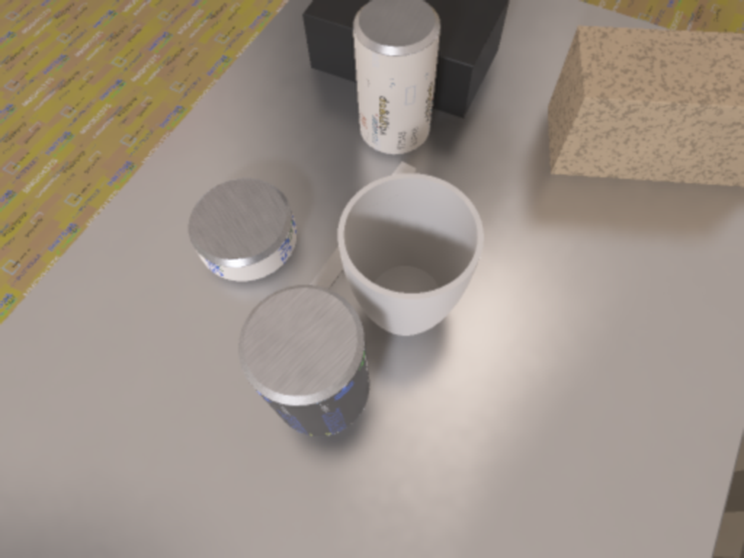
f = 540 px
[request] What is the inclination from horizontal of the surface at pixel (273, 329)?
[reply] 0°.
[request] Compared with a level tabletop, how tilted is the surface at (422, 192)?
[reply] 88°.
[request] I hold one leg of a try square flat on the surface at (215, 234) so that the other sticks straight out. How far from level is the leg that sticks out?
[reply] 90°.
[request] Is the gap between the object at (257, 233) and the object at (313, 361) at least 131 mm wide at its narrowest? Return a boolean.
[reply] False
